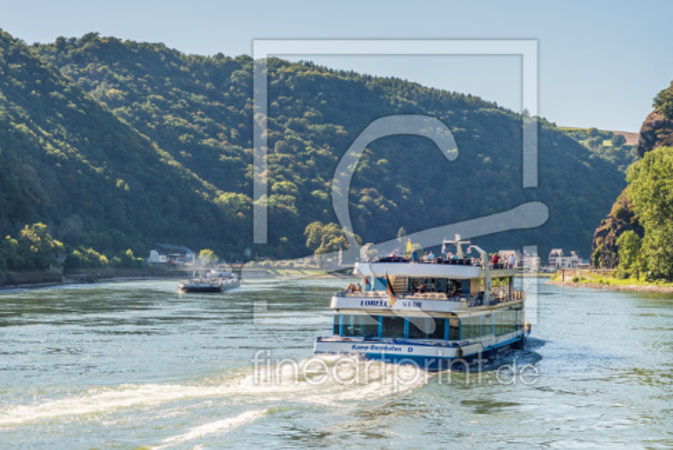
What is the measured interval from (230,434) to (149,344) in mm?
32687

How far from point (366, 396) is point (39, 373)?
18.7 m

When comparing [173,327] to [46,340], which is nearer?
[46,340]

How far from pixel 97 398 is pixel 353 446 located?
45.5 feet

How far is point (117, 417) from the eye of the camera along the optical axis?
35837 mm

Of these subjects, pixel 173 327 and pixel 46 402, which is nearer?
pixel 46 402

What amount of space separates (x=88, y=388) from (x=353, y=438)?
15863mm

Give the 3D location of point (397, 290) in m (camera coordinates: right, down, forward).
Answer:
(3.58, 3.82, 51.95)

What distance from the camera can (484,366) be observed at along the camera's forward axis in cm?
5400

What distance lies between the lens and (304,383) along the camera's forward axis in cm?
4419

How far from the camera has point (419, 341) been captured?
161ft

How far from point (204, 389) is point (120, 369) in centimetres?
1056

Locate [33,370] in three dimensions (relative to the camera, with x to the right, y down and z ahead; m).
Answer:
(-16.40, 7.92, 49.91)

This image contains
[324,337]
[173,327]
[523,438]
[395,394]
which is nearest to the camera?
[523,438]

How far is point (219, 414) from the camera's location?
36430 millimetres

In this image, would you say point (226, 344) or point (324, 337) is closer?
point (324, 337)

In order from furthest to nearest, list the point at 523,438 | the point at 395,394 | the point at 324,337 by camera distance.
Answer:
the point at 324,337 > the point at 395,394 > the point at 523,438

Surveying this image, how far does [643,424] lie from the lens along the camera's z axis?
36495 millimetres

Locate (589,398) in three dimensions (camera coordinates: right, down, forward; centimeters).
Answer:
(1245, 854, 4344)

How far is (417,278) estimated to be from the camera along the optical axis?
2065 inches

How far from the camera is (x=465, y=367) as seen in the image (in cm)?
5190

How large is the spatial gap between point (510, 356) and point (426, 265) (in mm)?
13552

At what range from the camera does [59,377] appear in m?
47.3
